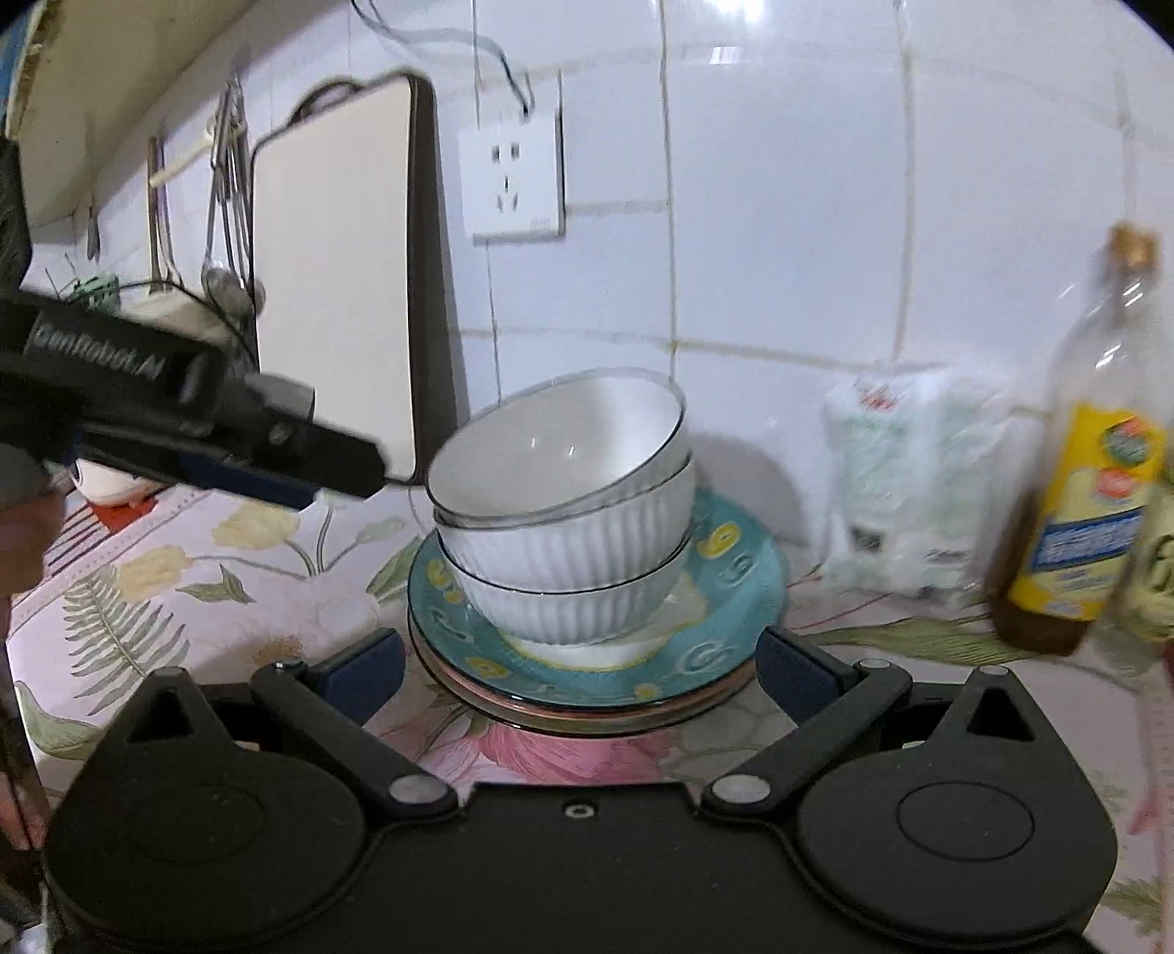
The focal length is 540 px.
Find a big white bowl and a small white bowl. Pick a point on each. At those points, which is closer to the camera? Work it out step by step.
Big white bowl: pixel (572, 445), depth ~ 26.0 cm
Small white bowl: pixel (609, 544), depth ~ 20.8 cm
Comparison: 20.8 < 26.0
Closer to the camera: small white bowl
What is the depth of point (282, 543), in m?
0.394
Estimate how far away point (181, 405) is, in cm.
9.5
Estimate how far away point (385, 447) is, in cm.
45.7
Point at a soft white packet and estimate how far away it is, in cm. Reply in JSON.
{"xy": [915, 432], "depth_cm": 26.9}
